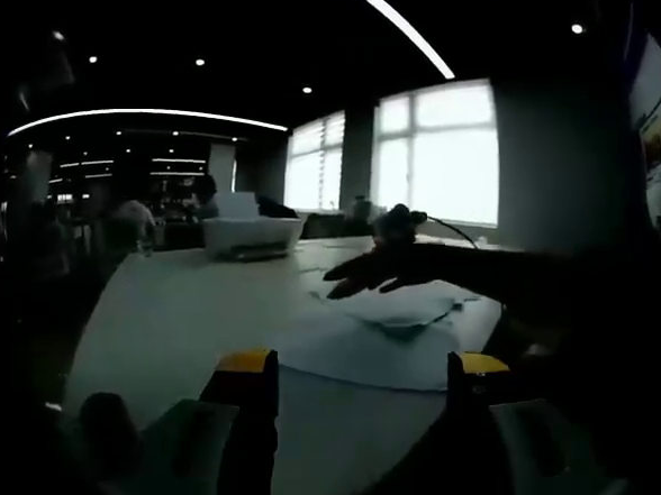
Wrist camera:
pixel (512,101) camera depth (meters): 1.6
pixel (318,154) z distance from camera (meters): 4.1
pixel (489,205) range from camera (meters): 2.0
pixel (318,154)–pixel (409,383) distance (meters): 4.2
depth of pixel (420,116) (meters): 2.5
